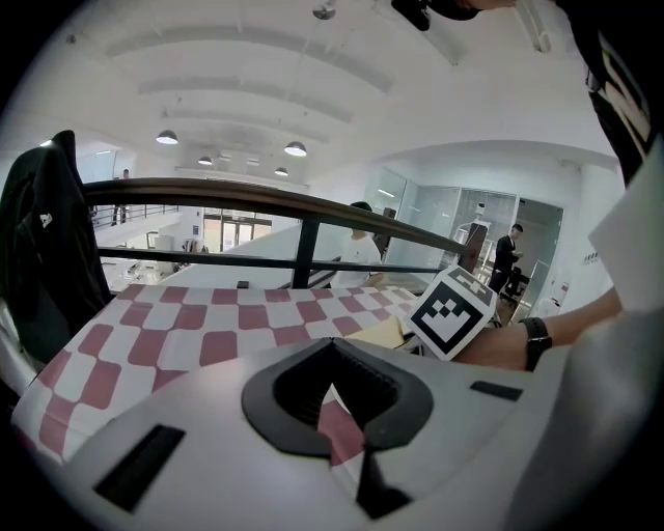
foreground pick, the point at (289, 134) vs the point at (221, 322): the point at (221, 322)
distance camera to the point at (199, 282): 1.58 m
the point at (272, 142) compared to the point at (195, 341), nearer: the point at (195, 341)
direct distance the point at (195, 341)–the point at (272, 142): 6.50 m
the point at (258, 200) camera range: 0.41 m
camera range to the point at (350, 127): 3.18 m
